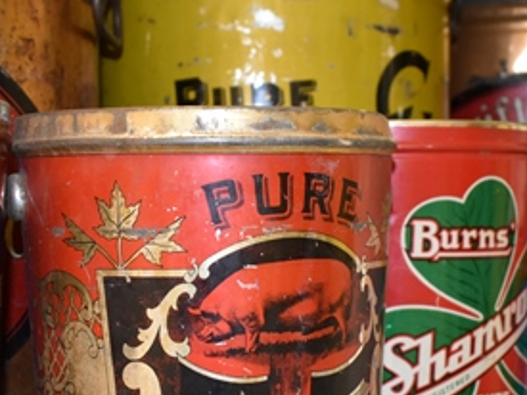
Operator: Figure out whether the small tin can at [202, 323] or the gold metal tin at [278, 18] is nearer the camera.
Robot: It's the small tin can.
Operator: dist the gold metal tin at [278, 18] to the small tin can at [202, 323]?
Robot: Roughly 30.9 cm in a straight line.
